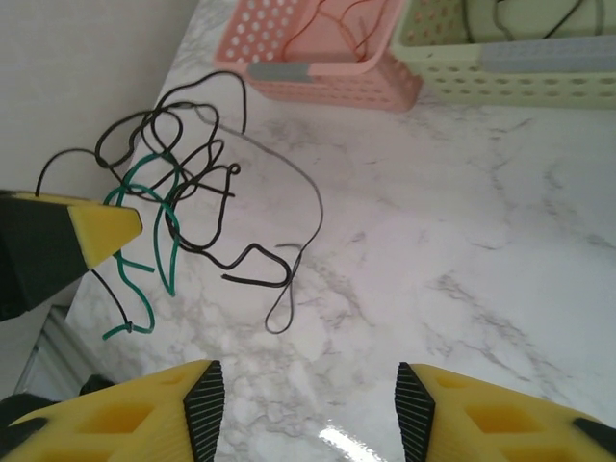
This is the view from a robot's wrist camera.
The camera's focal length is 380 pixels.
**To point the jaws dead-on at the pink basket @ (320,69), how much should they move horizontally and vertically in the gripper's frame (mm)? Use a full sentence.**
To point right at the pink basket @ (320,69), I need to shift 7 mm to the right and 58 mm up.

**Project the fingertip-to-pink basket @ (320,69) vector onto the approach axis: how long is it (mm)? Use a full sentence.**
In the pointing direction, the distance still to close between the jaws and the pink basket @ (320,69) is 261 mm.

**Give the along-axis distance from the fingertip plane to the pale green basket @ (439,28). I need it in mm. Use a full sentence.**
The pale green basket @ (439,28) lies ahead of the gripper tips, along the gripper axis, by 275 mm.

